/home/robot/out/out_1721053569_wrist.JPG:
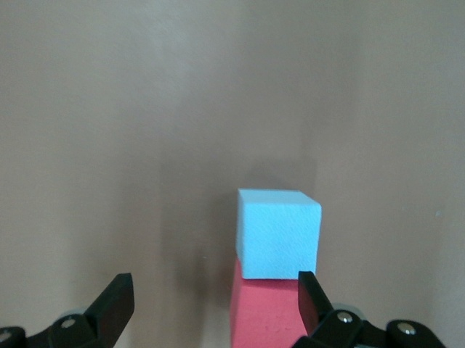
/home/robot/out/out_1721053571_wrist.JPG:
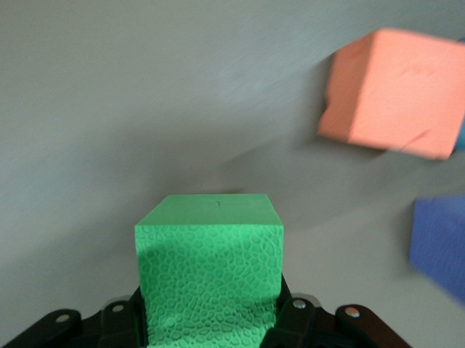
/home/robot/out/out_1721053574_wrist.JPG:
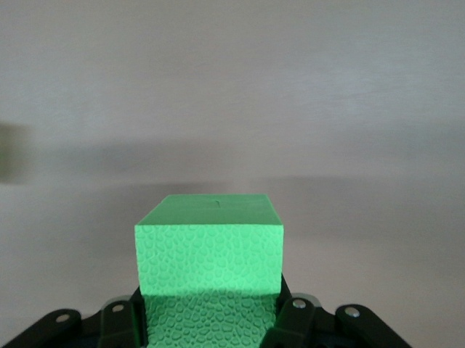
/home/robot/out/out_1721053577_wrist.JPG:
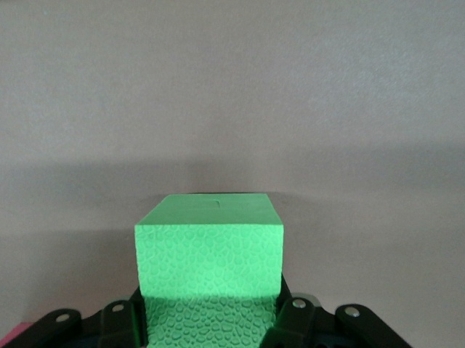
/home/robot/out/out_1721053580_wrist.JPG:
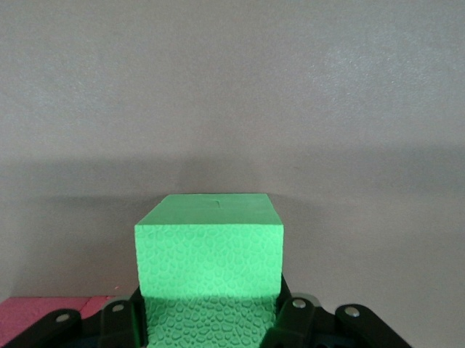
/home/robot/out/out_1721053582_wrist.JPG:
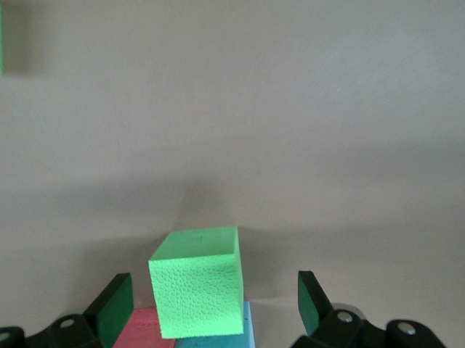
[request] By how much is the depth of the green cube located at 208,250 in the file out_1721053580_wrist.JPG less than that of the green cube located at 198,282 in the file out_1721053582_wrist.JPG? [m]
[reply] 0.067
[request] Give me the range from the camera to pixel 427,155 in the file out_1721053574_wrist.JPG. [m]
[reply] 0.268
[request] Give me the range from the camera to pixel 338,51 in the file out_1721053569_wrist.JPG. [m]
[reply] 0.259
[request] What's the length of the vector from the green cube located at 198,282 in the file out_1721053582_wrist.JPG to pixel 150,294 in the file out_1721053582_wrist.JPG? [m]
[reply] 0.103
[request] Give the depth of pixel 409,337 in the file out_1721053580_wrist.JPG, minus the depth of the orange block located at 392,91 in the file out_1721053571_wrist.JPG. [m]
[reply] 0.044
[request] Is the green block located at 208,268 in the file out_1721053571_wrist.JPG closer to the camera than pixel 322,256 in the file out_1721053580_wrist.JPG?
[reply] yes
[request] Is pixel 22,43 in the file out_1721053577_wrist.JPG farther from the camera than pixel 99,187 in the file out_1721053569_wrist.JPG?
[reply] no
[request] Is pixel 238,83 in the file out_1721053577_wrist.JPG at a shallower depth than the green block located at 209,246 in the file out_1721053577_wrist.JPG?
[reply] no
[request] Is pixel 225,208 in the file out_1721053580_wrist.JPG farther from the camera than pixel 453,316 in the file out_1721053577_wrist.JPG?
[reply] no
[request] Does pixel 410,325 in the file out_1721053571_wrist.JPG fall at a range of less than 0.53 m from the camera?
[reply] yes
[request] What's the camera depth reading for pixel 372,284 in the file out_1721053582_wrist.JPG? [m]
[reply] 0.254
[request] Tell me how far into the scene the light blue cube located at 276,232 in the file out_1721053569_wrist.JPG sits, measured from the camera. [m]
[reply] 0.205
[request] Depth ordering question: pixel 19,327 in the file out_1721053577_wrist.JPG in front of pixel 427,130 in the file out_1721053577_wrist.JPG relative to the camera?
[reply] no
